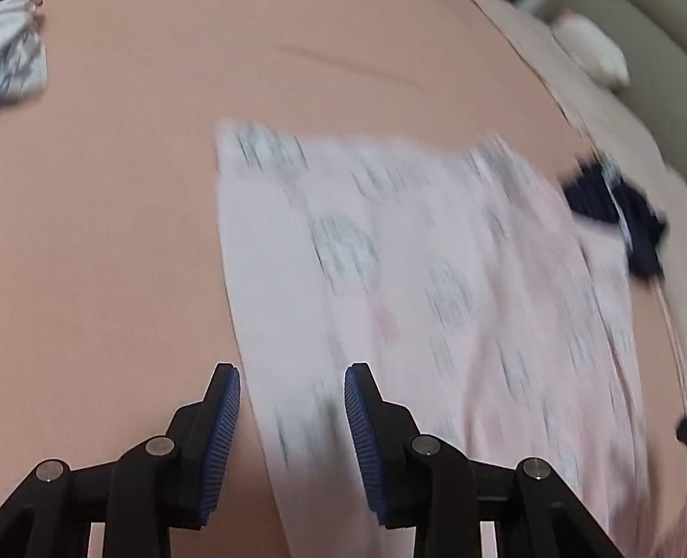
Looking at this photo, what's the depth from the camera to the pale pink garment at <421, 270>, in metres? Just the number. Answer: 0.231
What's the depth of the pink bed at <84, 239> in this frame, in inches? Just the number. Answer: 6.0
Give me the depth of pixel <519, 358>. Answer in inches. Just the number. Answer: 9.2
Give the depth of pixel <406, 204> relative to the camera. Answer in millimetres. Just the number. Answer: 255
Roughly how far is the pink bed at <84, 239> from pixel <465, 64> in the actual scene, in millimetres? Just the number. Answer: 540
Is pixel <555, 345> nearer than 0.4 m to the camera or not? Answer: Yes.
